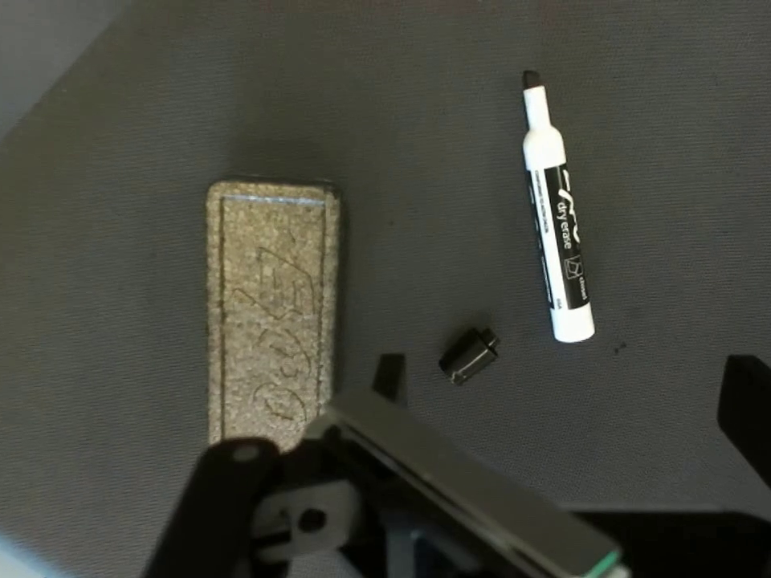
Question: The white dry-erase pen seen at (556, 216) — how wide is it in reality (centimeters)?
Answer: 1.8 centimeters

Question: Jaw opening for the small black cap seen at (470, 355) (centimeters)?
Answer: 1.9 centimeters

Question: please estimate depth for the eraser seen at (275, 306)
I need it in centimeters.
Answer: 24.1 centimeters

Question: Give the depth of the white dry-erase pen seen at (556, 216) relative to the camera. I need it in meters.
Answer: 0.261 meters

